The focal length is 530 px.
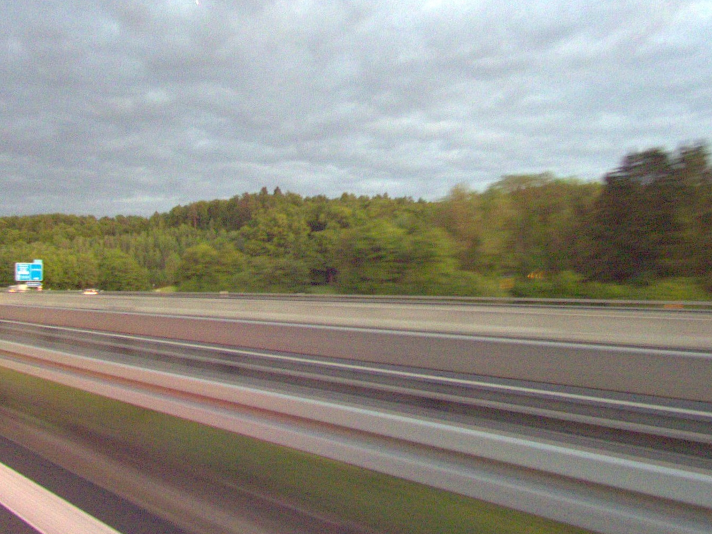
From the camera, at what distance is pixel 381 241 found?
62022mm

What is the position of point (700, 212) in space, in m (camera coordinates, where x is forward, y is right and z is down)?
(65.23, 38.77, -6.02)

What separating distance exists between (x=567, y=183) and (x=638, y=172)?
12.2 m

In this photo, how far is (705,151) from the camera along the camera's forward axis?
66.0 metres

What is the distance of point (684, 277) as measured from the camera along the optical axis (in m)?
64.4

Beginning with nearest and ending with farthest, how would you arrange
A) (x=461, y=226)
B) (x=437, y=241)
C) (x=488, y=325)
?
(x=488, y=325) → (x=437, y=241) → (x=461, y=226)

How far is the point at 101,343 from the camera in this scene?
9614 mm

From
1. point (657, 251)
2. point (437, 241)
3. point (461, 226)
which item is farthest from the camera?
point (461, 226)

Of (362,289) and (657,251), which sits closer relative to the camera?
(362,289)

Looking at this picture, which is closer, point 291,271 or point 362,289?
point 362,289

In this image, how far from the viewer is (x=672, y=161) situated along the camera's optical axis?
6984cm

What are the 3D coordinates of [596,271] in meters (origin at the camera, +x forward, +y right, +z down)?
(79.85, 33.73, 0.60)

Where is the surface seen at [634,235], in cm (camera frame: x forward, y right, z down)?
(7174, 3487, -384)

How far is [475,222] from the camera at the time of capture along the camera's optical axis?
72.6 metres

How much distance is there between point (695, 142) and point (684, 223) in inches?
391

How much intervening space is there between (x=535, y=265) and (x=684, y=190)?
73.8 ft

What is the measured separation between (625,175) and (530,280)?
59.7 ft

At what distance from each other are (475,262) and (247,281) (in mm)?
32356

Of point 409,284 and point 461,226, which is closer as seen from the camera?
point 409,284

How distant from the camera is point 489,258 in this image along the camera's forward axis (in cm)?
7146

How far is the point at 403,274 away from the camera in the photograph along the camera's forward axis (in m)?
65.5

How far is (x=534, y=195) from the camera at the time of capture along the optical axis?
82.4 m

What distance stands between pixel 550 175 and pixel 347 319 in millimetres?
66637
